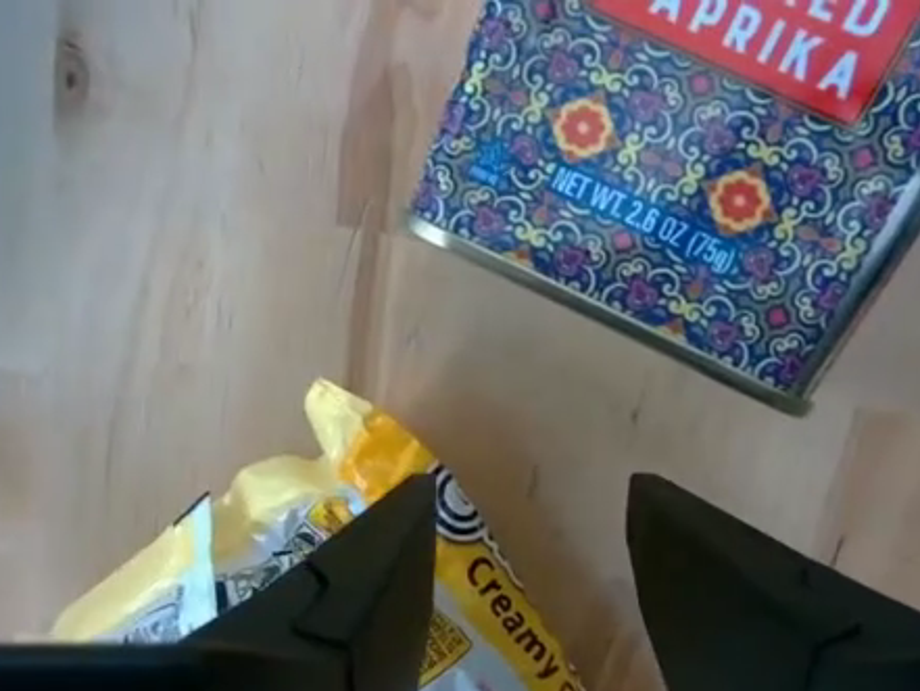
What distance is the red paprika tin at (718, 188) from the camera at? Answer in a sentence.
The range from the camera to the red paprika tin at (718, 188) is 0.087 m.
To line the hand up with the red paprika tin at (718, 188), how far left or right, and how far up or down? Answer in a sentence.
The lateral and vertical move bringing the gripper in line with the red paprika tin at (718, 188) is 0.021 m to the right and 0.049 m up.
